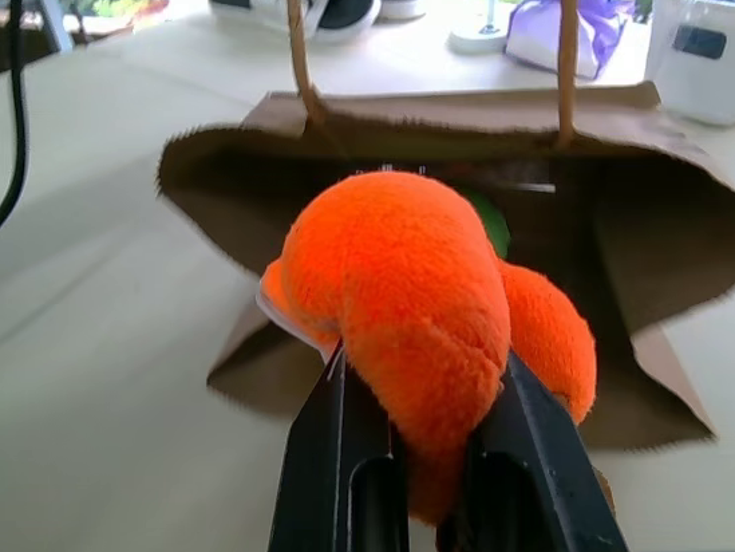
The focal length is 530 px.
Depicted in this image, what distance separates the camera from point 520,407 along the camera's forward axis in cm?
6.4

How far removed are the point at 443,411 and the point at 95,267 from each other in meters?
0.305

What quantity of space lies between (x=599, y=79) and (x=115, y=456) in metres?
0.485

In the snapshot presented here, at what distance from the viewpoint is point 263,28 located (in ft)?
2.070

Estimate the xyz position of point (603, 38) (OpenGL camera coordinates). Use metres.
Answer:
(0.215, 0.217, -0.480)

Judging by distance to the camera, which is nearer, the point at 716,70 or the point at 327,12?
the point at 716,70

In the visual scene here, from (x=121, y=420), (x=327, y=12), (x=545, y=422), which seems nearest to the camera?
(x=545, y=422)

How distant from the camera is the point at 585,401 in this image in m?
0.101

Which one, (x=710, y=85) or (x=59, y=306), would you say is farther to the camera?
(x=710, y=85)

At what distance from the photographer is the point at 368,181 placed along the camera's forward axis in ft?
0.275

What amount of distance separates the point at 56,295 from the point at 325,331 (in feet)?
0.893

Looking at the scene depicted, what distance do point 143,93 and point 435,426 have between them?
0.543 metres

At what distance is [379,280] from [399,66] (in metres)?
0.507

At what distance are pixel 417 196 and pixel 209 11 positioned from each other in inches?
29.01

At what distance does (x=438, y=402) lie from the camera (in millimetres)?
63

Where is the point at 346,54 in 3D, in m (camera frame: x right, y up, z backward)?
(-0.022, 0.233, -0.559)

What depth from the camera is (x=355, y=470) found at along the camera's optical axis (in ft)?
0.185

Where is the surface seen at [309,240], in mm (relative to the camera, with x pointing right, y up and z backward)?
(-9, 5, -81)

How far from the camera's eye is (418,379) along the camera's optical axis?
2.51 inches

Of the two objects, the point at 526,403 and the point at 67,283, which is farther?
the point at 67,283

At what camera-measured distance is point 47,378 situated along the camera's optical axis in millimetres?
256

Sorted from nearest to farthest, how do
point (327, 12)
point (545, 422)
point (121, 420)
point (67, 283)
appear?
point (545, 422) < point (121, 420) < point (67, 283) < point (327, 12)

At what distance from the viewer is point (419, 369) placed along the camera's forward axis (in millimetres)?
64
